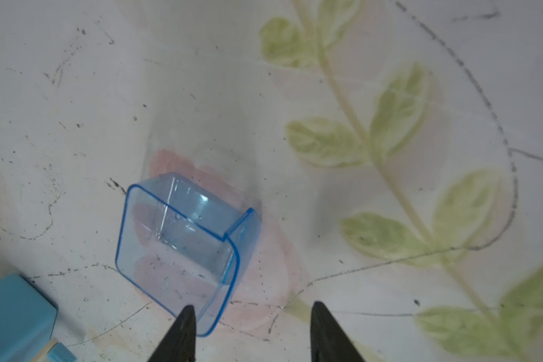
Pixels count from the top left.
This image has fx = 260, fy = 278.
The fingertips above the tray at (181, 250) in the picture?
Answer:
No.
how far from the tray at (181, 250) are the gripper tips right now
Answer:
The fingertips are 65 mm from the tray at (181, 250).
